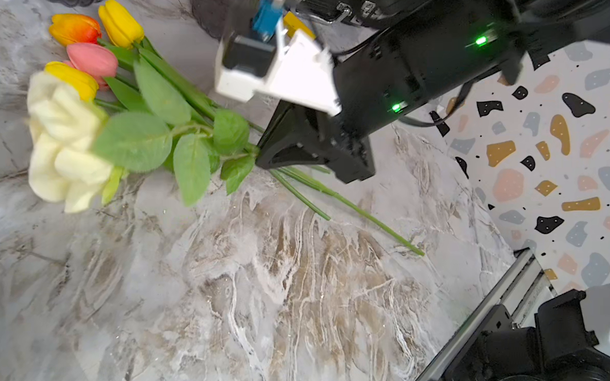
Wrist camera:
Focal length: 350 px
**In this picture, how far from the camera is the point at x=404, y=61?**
About 0.240 m

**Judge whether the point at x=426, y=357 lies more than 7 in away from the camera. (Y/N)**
Y

